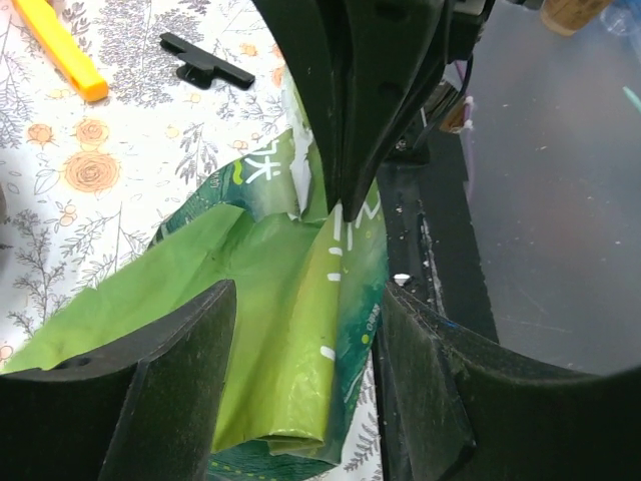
Query: How far apart are the spot at (x=83, y=382) and the spot at (x=371, y=230) in real space, point to point?
Result: 17.2 centimeters
Query: Given 38 centimeters, is the spot at (x=371, y=168) nearer the camera than that? Yes or no?
Result: yes
Query: Can you tell me whether the spot at (x=208, y=412) or the spot at (x=83, y=382) is closer to the camera?
Result: the spot at (x=83, y=382)
Query: Work out which of the spot at (x=371, y=230) and the spot at (x=477, y=457) is closer to the camera.
Result: the spot at (x=477, y=457)
